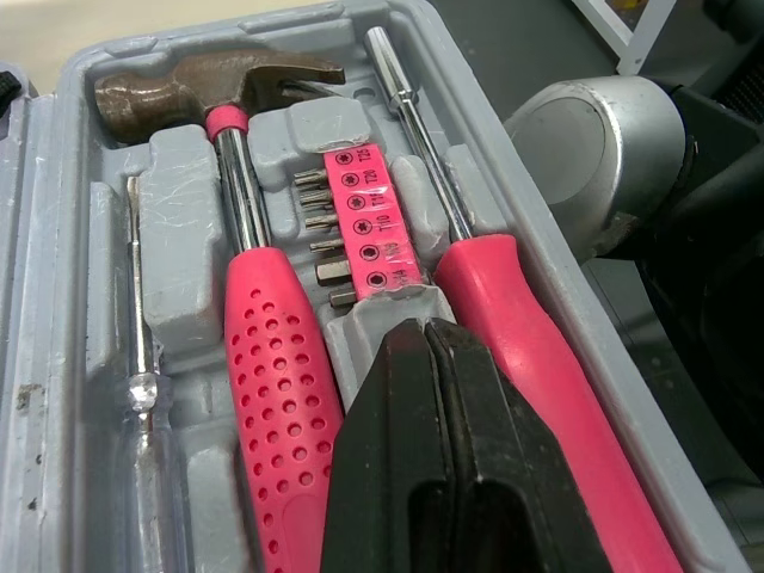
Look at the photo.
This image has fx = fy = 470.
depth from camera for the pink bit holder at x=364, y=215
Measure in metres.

approximately 0.113m

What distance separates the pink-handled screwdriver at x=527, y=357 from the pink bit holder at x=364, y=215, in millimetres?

approximately 50mm

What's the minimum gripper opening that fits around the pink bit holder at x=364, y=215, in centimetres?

approximately 1.6cm

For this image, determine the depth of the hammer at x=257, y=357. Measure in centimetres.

approximately 9.6cm

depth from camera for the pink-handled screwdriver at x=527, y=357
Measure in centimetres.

approximately 9.2cm

